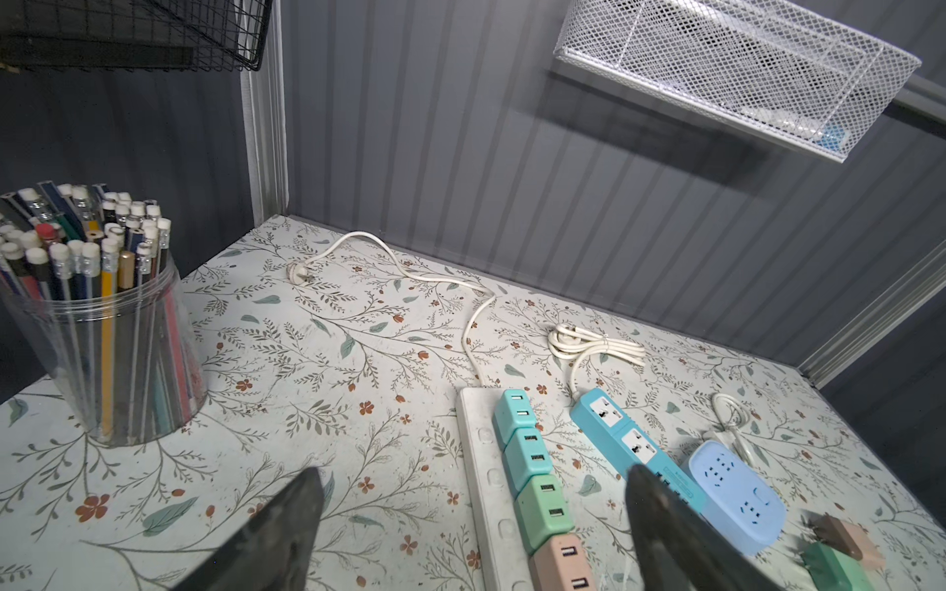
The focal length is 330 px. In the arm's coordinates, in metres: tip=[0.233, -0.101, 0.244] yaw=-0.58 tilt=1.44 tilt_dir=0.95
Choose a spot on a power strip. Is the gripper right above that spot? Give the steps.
Power strip: at (483, 476)
Where the gripper would land: below the picture
Offset right in the picture: about 0.069 m
Offset up in the picture: about 0.121 m
Picture right, in the arm's axes = (cos(yaw), sin(yaw)) = (cos(-0.58), sin(-0.58)) = (0.836, -0.548)
Picture up, in the arm's axes = (-sin(yaw), cos(yaw)) = (0.548, 0.836)
Move = offset right * picture right + offset up * picture up = 0.069 * (0.836, -0.548) + 0.121 * (0.548, 0.836) = (0.124, 0.063) m
Goal = tip + move = (0.233, -0.101) + (0.124, 0.063) = (0.357, -0.038) m
Distance to move = sqrt(0.124^2 + 0.063^2) = 0.139 m
Lined up (within 0.02 m)? 0.139 >= 0.02, so no
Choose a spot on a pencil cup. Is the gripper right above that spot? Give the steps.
Pencil cup: at (117, 358)
Where the gripper would land: below the picture
Offset right in the picture: about -0.229 m
Offset up in the picture: about 0.130 m
Picture right, in the arm's axes = (cos(yaw), sin(yaw)) = (cos(-0.58), sin(-0.58)) = (0.836, -0.548)
Picture up, in the arm's axes = (-sin(yaw), cos(yaw)) = (0.548, 0.836)
Move = offset right * picture right + offset up * picture up = -0.229 * (0.836, -0.548) + 0.130 * (0.548, 0.836) = (-0.120, 0.234) m
Goal = tip + move = (0.233, -0.101) + (-0.120, 0.234) = (0.113, 0.133) m
Distance to move = sqrt((-0.120)^2 + 0.234^2) = 0.263 m
Lined up (within 0.02 m)? 0.263 >= 0.02, so no
